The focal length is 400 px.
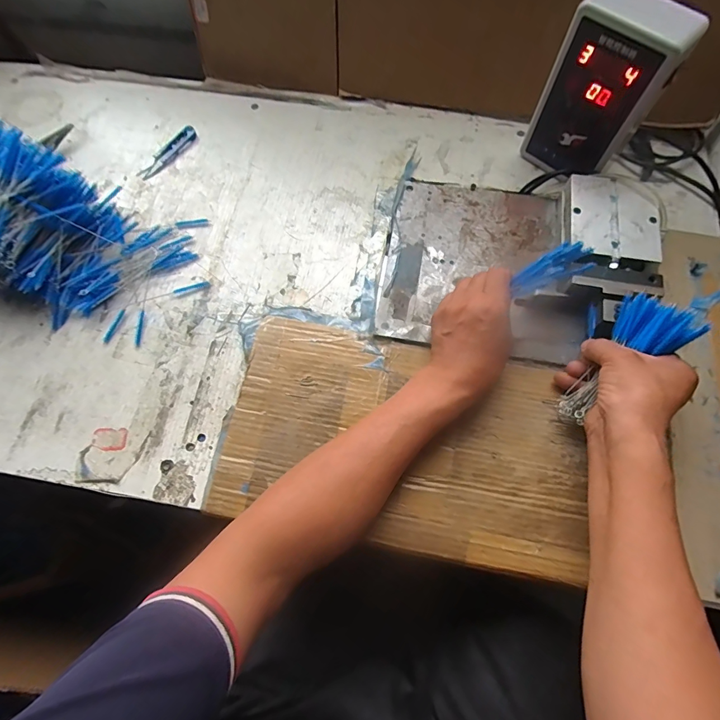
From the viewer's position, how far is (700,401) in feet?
1.381

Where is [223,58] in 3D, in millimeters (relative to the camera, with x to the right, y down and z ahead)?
(-207, -460, 605)

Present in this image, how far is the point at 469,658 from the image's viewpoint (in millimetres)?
422

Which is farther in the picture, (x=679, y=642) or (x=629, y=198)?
(x=629, y=198)

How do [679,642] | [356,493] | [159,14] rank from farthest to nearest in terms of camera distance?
[159,14] > [356,493] > [679,642]

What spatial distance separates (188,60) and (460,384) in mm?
910

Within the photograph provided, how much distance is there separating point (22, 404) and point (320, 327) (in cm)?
33.9

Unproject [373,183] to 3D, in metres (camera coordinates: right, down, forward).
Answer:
(0.019, -0.242, 0.544)

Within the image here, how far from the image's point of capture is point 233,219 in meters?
0.528

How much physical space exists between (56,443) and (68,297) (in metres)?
0.173

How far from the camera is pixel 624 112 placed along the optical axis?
0.424m

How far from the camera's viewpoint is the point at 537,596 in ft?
1.418

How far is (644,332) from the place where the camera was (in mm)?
365

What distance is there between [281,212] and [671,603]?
21.33 inches

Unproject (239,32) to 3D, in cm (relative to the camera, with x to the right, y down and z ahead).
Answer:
(-17.4, -47.4, 57.4)

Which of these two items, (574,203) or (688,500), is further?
(574,203)

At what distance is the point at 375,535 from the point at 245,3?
0.704 m

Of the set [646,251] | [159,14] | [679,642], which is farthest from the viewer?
[159,14]

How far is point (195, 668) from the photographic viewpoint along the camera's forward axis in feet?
0.803

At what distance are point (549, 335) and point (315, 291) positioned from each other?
0.276 m

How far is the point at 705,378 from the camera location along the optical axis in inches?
16.88

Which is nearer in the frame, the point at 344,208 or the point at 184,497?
the point at 184,497

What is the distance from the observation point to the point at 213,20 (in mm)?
581
